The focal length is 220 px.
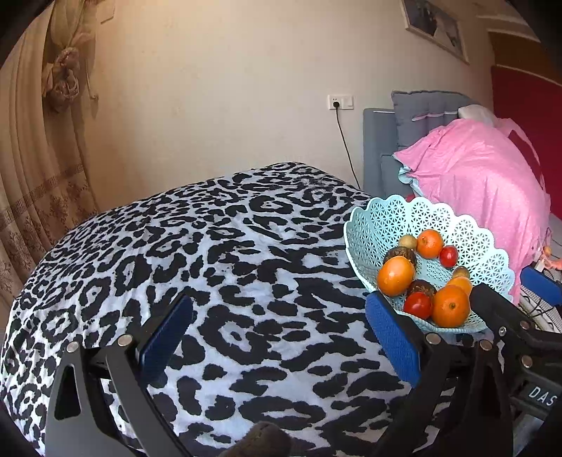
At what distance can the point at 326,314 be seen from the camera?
0.20m

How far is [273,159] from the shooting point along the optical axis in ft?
3.81

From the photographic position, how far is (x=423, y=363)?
53mm

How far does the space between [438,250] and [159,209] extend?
1.654 feet

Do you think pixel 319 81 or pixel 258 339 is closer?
pixel 258 339

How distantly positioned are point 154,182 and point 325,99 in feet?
3.55

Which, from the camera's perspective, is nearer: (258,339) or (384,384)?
(384,384)

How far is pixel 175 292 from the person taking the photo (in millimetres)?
230

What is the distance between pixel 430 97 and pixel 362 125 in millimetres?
571

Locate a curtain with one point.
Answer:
(32, 169)

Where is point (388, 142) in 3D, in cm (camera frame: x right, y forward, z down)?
(68.5, 114.2, -55.6)

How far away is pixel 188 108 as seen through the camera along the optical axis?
90.7 cm

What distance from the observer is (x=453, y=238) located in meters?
0.23

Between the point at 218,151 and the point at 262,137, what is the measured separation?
0.811ft

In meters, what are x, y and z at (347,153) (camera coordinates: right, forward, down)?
(0.440, 1.259, -0.501)

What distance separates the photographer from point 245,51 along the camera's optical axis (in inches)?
32.74

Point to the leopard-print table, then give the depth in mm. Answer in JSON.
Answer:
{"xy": [228, 246], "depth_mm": 293}

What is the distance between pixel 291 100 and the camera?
1031mm

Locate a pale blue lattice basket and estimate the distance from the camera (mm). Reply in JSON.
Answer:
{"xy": [386, 225], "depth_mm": 268}

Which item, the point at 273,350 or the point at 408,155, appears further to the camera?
the point at 408,155
